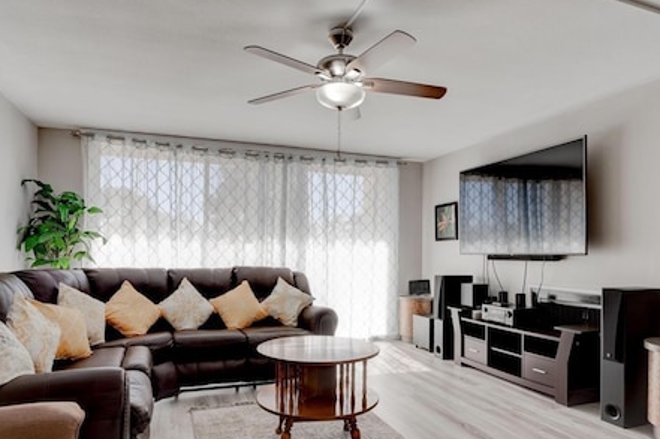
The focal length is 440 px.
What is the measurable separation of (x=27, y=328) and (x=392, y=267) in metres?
4.22

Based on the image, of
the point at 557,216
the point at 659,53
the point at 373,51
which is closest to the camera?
the point at 373,51

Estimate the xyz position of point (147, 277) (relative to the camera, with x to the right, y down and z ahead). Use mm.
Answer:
(-1620, 529, 3911)

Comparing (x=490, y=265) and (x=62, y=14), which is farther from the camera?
(x=490, y=265)

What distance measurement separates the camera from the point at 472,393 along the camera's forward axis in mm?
3464

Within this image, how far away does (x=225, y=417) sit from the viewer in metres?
2.96

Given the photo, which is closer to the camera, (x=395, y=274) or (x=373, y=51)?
(x=373, y=51)

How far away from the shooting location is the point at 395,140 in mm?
4897

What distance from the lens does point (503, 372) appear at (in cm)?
380

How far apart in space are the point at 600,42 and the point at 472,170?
2010 mm

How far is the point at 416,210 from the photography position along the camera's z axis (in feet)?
19.7

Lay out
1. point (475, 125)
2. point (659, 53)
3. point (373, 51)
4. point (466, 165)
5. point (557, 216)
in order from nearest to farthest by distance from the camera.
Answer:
point (373, 51) < point (659, 53) < point (557, 216) < point (475, 125) < point (466, 165)

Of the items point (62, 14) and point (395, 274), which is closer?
point (62, 14)

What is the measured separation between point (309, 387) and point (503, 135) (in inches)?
133

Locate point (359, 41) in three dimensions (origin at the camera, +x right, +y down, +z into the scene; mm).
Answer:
(178, -1030, 2637)

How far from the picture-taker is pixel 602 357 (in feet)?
9.55

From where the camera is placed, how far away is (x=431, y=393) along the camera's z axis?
346 cm

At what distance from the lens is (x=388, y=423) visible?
2.82 m

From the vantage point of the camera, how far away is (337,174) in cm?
549

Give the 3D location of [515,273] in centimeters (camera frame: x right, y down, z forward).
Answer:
(187, 55, 434)

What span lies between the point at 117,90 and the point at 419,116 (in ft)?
8.31

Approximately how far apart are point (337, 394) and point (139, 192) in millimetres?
3251

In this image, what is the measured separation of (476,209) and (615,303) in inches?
73.3
